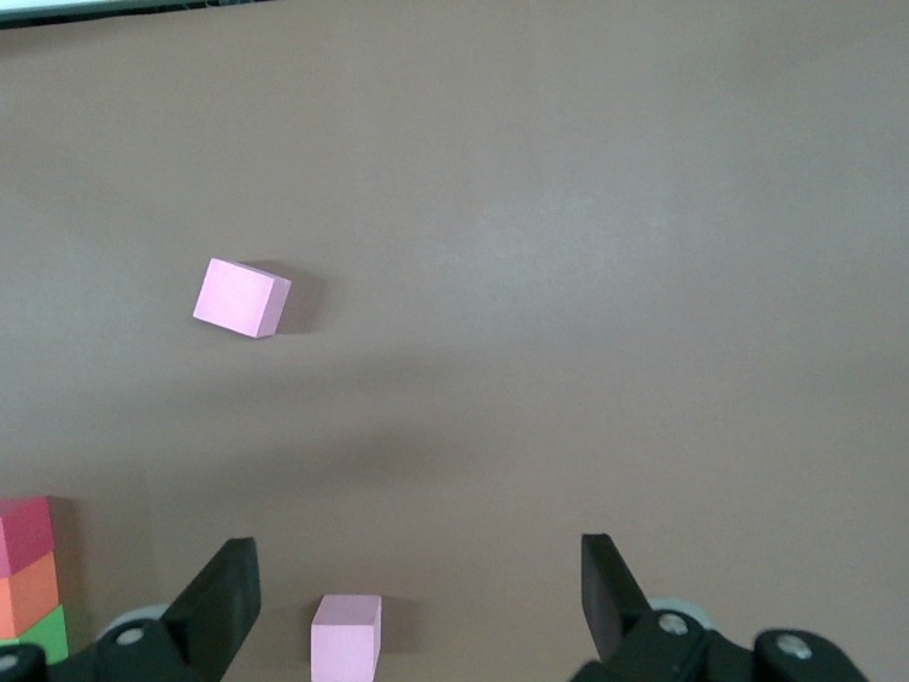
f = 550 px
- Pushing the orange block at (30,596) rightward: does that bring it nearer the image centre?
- yes
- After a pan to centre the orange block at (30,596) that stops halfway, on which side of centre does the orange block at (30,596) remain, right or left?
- left
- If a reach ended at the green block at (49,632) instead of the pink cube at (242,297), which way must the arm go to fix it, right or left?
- right
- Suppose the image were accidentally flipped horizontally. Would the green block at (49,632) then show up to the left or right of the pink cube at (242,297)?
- right
